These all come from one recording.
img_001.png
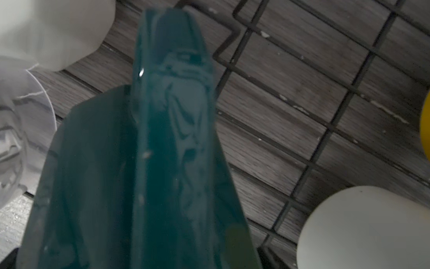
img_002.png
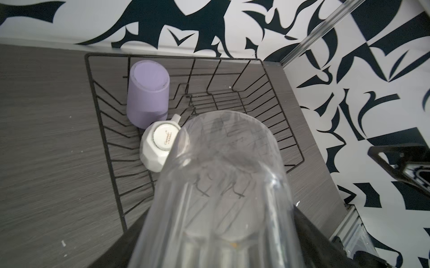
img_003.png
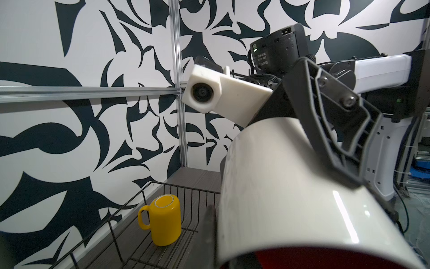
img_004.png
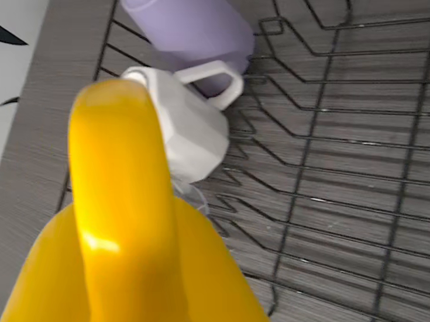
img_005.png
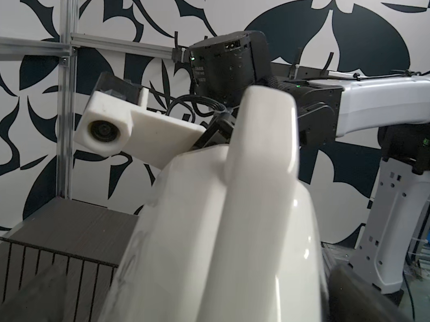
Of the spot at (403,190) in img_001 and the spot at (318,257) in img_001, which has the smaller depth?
the spot at (318,257) in img_001
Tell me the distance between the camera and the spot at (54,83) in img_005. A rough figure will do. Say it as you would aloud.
seventy-two centimetres
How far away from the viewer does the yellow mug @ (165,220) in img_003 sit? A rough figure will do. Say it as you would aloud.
forty centimetres
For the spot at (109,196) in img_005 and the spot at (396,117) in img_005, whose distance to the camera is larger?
the spot at (109,196) in img_005
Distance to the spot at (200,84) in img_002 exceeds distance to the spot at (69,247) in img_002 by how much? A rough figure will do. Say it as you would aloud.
twenty-five centimetres
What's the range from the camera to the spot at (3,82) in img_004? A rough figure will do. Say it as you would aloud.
sixty-seven centimetres
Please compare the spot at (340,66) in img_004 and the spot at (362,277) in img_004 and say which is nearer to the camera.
the spot at (362,277) in img_004
